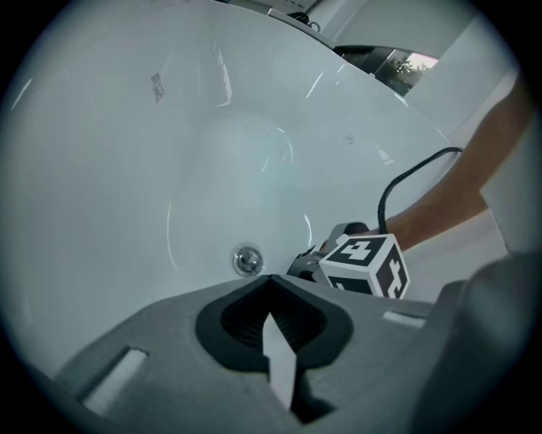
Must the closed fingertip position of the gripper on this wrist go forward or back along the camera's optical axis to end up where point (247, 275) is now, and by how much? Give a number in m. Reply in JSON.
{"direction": "forward", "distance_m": 0.150}

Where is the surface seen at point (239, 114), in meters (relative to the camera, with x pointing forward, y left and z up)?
(0.512, 0.154, 0.481)

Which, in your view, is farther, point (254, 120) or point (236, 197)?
point (254, 120)

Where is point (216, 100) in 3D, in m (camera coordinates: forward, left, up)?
(0.431, 0.245, 0.512)

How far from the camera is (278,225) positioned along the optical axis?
33.7 centimetres

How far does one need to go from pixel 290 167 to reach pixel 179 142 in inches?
15.29

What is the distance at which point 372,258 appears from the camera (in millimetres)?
92

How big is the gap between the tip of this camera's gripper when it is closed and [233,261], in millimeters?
184

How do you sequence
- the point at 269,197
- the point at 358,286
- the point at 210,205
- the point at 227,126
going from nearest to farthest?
the point at 358,286 < the point at 210,205 < the point at 269,197 < the point at 227,126

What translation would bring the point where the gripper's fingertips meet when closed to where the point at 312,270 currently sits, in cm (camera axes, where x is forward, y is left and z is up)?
(7.7, -5.8, -3.5)

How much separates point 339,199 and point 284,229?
17.2 cm

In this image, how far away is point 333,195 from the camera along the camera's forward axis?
0.340 meters

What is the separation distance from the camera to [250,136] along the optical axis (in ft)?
1.557

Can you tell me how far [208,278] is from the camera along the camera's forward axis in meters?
0.227

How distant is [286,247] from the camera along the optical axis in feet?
1.042

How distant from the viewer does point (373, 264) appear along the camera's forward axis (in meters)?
0.084

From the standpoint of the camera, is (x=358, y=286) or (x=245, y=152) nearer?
(x=358, y=286)

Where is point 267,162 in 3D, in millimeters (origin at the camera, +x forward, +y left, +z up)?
(434, 15, 187)

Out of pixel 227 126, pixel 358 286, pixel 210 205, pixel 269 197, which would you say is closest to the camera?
pixel 358 286

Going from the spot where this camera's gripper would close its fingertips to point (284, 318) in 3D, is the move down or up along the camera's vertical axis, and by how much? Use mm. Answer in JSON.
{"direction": "down", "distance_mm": 29}

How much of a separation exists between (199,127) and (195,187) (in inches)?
11.01

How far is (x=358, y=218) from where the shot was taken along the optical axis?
276 millimetres

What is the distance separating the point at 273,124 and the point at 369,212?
0.575 m

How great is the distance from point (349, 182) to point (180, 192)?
441 mm

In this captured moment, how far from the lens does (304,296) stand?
69 mm

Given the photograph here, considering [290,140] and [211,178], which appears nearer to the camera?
[211,178]

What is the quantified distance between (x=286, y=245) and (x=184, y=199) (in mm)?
280
